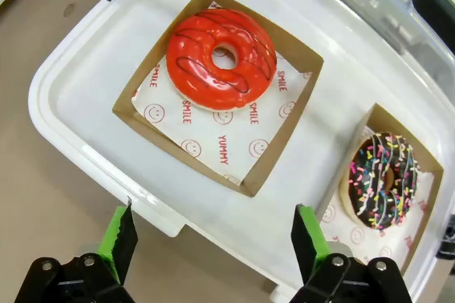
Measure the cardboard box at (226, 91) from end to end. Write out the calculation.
True size ≈ 13.4 cm
Edge pixels: (154, 46), (291, 132)
Apparent size = √((291 − 154)² + (132 − 46)²) = 162 px
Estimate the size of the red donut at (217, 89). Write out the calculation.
True size ≈ 8.8 cm
Edge pixels: (182, 22), (258, 97)
Apparent size = √((258 − 182)² + (97 − 22)²) = 107 px
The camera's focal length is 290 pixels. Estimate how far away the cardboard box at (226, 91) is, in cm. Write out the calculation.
Distance = focal length × true size / apparent size = 290 × 13.4 / 162 = 24.0 cm
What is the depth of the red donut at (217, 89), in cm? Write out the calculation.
Distance = focal length × true size / apparent size = 290 × 8.8 / 107 = 23.9 cm
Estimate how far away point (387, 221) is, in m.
0.225
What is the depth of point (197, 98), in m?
0.226
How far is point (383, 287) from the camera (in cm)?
7.3
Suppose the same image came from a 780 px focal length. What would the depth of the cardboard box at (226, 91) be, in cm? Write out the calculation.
Distance = focal length × true size / apparent size = 780 × 13.4 / 162 = 64.5 cm
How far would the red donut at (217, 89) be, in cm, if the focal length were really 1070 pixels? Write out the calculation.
Distance = focal length × true size / apparent size = 1070 × 8.8 / 107 = 88.0 cm
